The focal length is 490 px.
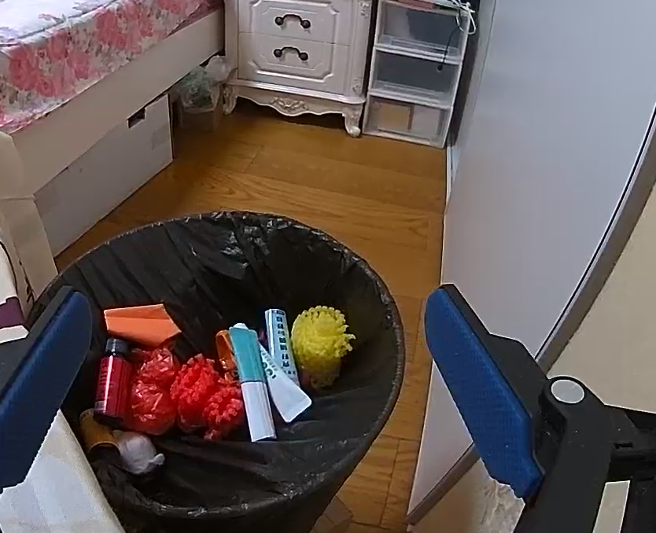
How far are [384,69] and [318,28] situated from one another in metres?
0.27

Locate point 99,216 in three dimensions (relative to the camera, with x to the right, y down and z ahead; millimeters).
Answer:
(-613, -119, 1203)

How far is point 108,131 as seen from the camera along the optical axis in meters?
1.10

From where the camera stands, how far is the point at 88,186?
1.11 m

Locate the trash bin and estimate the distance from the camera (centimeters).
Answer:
[369,288], 37.5 centimeters

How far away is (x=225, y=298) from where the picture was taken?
0.42 m

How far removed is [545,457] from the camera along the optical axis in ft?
0.23

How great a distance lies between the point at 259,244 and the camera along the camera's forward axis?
1.387 feet

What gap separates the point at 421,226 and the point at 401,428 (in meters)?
0.64

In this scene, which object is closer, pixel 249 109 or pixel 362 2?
pixel 362 2

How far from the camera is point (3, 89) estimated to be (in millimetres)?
694

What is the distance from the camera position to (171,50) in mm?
1262

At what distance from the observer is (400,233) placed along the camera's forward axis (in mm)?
1341

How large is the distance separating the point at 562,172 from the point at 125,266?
1.409 ft

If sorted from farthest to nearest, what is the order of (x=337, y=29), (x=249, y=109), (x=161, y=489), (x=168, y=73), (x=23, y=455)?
(x=249, y=109)
(x=337, y=29)
(x=168, y=73)
(x=161, y=489)
(x=23, y=455)

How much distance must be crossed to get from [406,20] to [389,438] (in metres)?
1.28

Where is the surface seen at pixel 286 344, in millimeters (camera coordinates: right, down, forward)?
(-32, 63, 384)

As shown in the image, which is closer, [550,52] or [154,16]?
[550,52]
